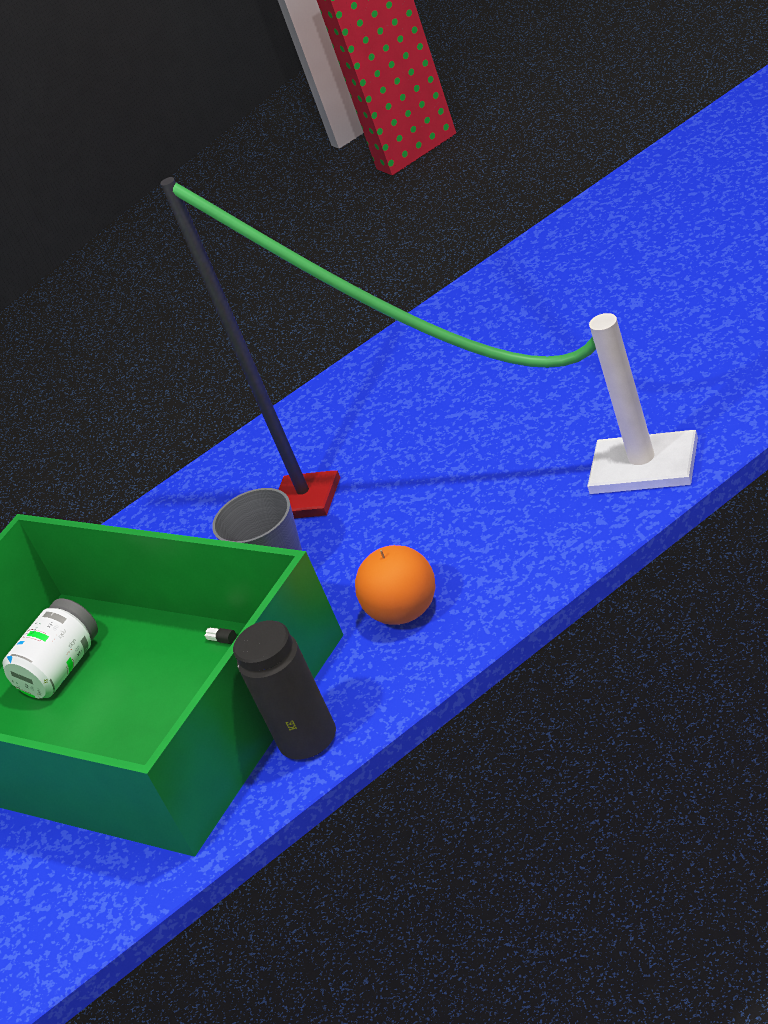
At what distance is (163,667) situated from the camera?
1953 millimetres

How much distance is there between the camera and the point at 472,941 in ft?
8.712

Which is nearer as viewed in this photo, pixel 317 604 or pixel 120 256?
pixel 317 604

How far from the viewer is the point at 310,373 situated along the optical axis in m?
3.957

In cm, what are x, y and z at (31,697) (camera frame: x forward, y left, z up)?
(198.4, 38.4, -20.2)

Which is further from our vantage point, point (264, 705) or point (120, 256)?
point (120, 256)

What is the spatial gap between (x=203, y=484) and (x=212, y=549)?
31.1cm

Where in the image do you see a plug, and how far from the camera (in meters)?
(221,635), 1.943 meters

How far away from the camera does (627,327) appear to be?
217.3 centimetres

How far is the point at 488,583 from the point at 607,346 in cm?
27.4

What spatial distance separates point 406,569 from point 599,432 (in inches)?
12.73

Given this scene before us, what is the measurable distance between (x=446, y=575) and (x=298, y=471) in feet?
0.813

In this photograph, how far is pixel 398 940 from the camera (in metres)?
2.699

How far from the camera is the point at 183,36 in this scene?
15.921 ft

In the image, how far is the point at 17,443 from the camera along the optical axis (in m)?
4.113

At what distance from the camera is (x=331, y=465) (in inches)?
84.47

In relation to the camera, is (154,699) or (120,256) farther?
(120,256)

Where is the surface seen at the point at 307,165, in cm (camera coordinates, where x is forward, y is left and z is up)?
(472.1, 19.8, 89.8)
